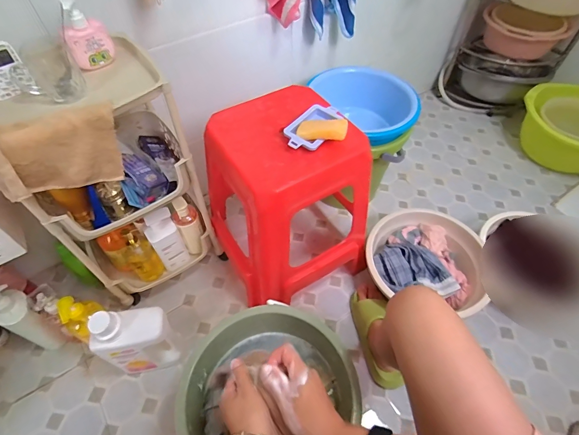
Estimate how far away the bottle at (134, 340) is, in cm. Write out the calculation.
Opposite edges: (88, 346), (176, 346)
Physical size ~ 20.4 cm
Apparent size = 176 - 88 = 88 px
Focal length ~ 340 px
Depth = focal length * physical size / apparent size = 340 * 20.4 / 88 = 78.8 cm
